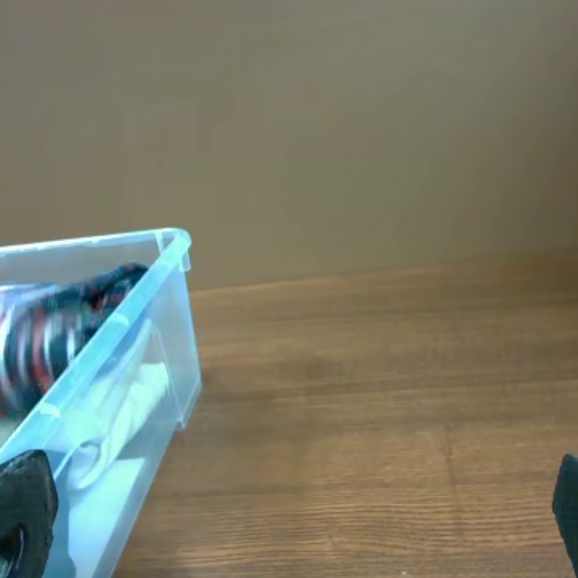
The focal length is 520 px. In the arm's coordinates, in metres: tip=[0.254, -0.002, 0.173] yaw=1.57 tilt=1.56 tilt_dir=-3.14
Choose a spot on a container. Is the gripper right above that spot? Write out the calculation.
Container: at (122, 362)
Spot straight below the gripper: below the picture
Offset right in the picture ≈ -0.127 m
Offset up in the picture ≈ 0.184 m
Picture right, in the arm's axes = (cos(yaw), sin(yaw)) = (cos(1.57), sin(1.57)) = (0.001, 1.000)
Picture up, in the arm's axes = (-sin(yaw), cos(yaw)) = (-1.000, 0.001)
Move = offset right · picture right + offset up · picture up = -0.127 · (0.001, 1.000) + 0.184 · (-1.000, 0.001) = (-0.184, -0.127) m
New position = tip + move = (0.254, -0.002) + (-0.184, -0.127) = (0.070, -0.129) m
Distance to move = √((-0.184)² + (-0.127)²) = 0.224 m
Lined up (within 0.02 m)? 0.224 ≥ 0.02, so no
